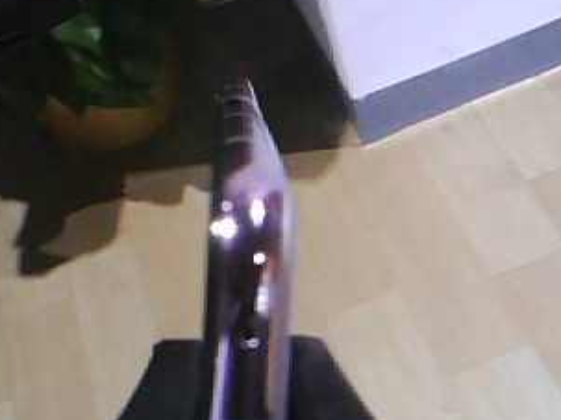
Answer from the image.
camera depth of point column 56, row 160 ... 1.70 m
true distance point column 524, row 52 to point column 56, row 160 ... 0.85 m
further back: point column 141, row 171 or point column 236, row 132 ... point column 141, row 171
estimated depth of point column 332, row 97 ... 1.63 m
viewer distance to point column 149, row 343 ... 1.41 m
